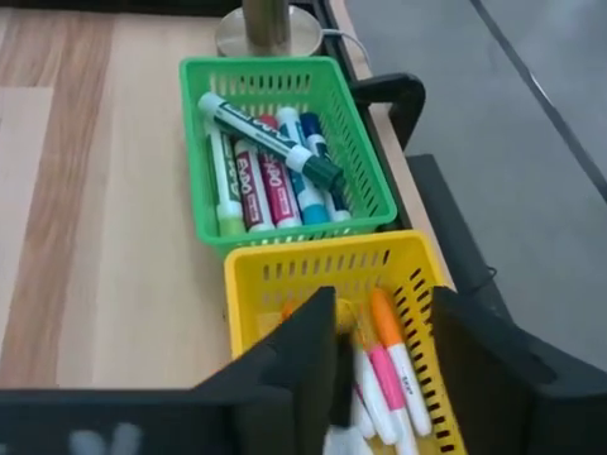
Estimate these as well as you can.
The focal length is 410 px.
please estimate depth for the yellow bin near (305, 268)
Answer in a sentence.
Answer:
The yellow bin near (305, 268) is at a depth of 0.234 m.
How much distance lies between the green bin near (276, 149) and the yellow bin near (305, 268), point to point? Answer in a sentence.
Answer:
Measured point to point, the green bin near (276, 149) and the yellow bin near (305, 268) are 0.094 m apart.
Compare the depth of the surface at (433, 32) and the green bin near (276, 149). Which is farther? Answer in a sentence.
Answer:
In this photo, of the surface at (433, 32) and the green bin near (276, 149), the more distant one is the surface at (433, 32).
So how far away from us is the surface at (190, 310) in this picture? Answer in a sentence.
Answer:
The surface at (190, 310) has a depth from the camera of 0.255 m.
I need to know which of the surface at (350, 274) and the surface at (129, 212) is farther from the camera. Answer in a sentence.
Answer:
Measured from the camera, the farther of the surface at (350, 274) and the surface at (129, 212) is the surface at (129, 212).
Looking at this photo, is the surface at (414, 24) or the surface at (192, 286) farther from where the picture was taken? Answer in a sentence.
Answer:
Comparing the surface at (192, 286) and the surface at (414, 24), the more distant object is the surface at (414, 24).
